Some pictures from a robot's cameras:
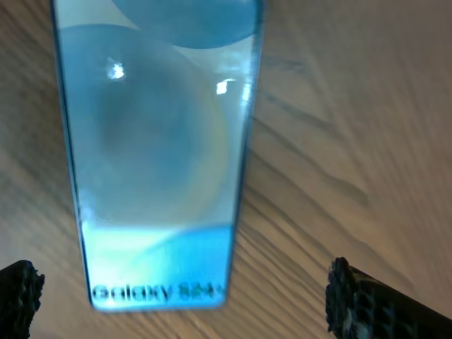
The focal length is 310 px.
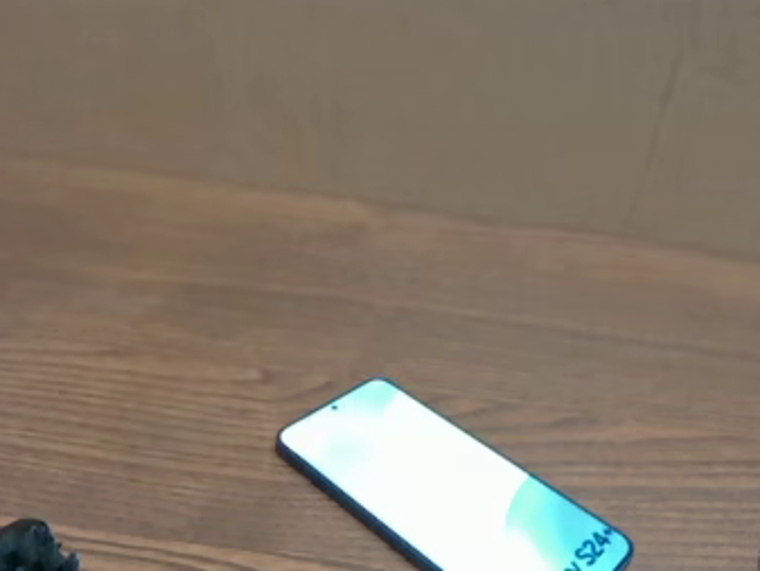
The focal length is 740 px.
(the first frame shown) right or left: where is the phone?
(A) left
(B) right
(A)

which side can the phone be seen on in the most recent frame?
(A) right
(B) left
(A)

